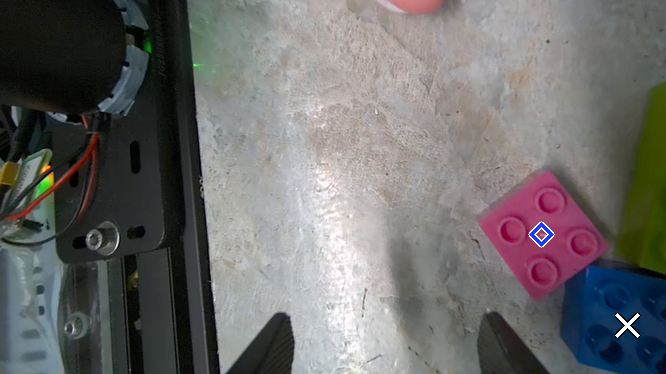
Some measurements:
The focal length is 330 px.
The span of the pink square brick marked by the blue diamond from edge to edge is 31 mm.
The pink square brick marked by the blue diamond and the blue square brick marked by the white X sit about 38 mm from each other.
